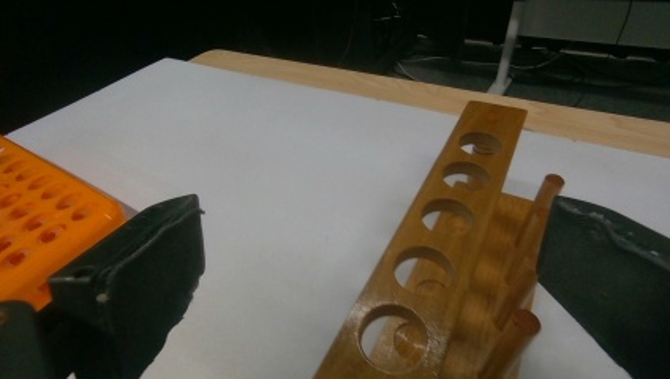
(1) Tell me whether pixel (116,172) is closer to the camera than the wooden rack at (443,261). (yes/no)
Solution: no
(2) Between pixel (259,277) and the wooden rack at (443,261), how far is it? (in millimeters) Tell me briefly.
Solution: About 143 mm.
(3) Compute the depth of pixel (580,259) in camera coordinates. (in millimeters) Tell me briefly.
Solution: Depth: 73 mm.
